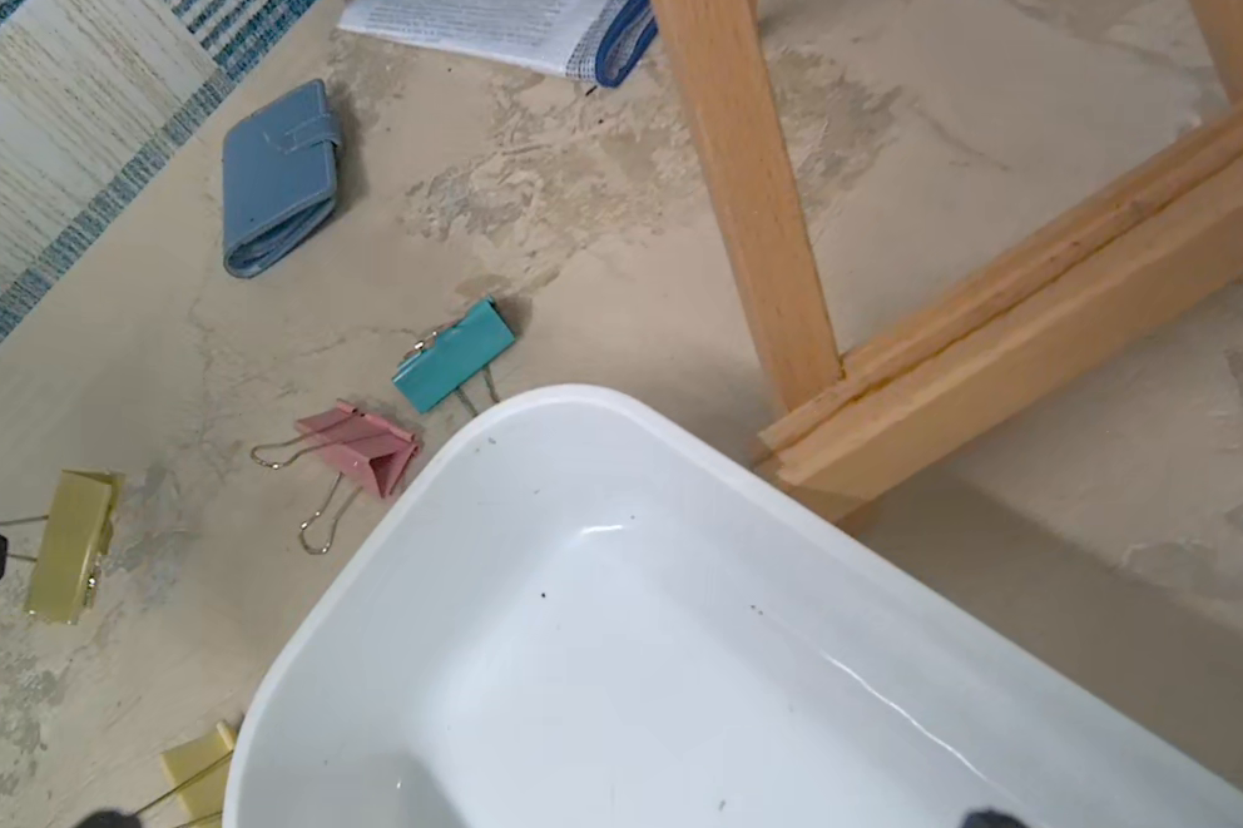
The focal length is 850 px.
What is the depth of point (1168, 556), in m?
0.22
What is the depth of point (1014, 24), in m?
0.32
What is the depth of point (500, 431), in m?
0.26
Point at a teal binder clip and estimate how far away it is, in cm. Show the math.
Position in the image: (457, 350)
Endpoints: (410, 402), (513, 333)
Span in the image = sqrt((513 - 410)^2 + (402 - 333)^2) = 124 px
Physical span ≈ 5.2 cm
Distance = focal length * physical span / span in the image = 850 * 5.2 / 124 = 35.6 cm
